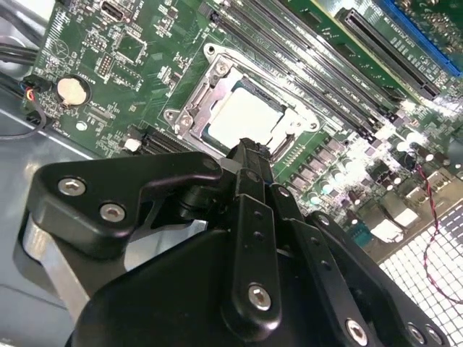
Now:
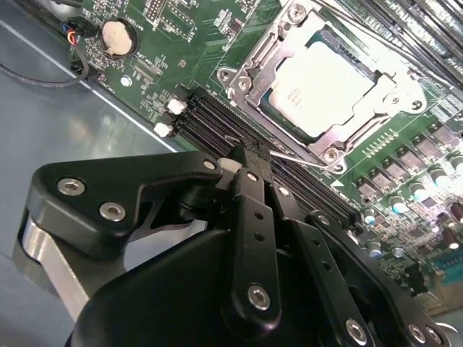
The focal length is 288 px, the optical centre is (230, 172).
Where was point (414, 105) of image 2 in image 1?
[311, 126]
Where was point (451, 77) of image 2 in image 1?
[330, 106]
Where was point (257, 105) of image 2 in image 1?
[200, 137]
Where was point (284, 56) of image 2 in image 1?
[216, 99]
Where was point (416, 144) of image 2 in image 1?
[317, 153]
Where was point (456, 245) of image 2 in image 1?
[356, 221]
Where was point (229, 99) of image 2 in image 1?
[176, 134]
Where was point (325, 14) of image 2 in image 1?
[242, 68]
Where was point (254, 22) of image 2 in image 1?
[189, 74]
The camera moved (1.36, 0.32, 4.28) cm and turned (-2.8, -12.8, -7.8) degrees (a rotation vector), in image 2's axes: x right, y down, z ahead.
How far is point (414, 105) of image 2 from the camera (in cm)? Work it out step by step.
Same point in image 1: (311, 126)
Lens distortion: small
Corrected for the turn = (311, 126) rotated by (2.8, 12.8, 7.8) degrees = (395, 124)
Shift in x = 395 − 414 = -19 px
Pixels from centre = 395 − 230 = 165 px
Depth = (focal length × move right − pixels from centre × move ahead) ÷ shift = (288 × 1.36 − 165 × 4.28) ÷ (-19) = (391.68 − 706.2) ÷ (-19) = -314.52 ÷ (-19) = 16.6 cm
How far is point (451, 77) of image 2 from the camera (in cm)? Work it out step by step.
Same point in image 1: (330, 106)
Lens distortion: small
Corrected for the turn = (330, 106) rotated by (2.8, 12.8, 7.8) degrees = (422, 103)
Shift in x = 422 − 451 = -29 px
Pixels from centre = 422 − 230 = 192 px
Depth = (focal length × move right − pixels from centre × move ahead) ÷ shift = (288 × 1.36 − 192 × 4.28) ÷ (-29) = (391.68 − 821.76) ÷ (-29) = -430.08 ÷ (-29) = 14.8 cm
